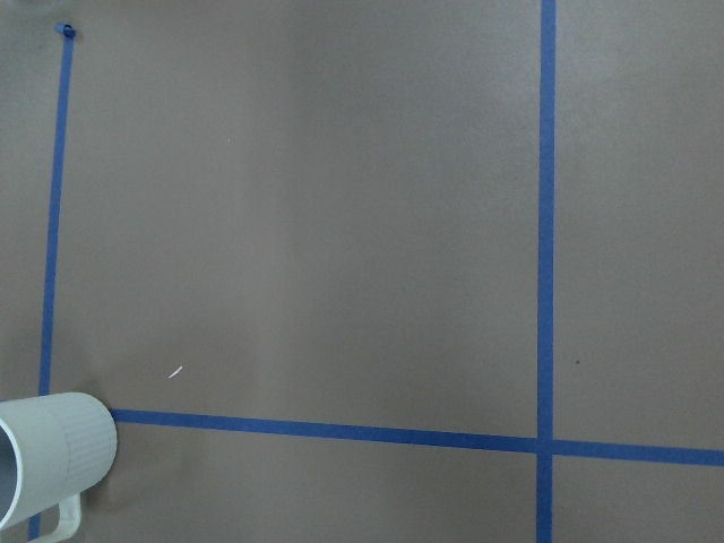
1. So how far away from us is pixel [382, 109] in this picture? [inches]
15.5 inches.
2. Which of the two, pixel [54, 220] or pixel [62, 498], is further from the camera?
Pixel [54, 220].
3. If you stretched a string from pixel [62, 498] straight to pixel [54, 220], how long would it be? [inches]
8.8 inches.
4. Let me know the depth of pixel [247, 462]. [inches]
15.4 inches.
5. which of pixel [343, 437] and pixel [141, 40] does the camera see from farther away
Pixel [141, 40].
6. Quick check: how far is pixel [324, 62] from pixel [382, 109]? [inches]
2.4 inches.
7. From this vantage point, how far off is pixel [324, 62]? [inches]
16.0 inches.
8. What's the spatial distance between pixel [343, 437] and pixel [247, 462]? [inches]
3.0 inches.
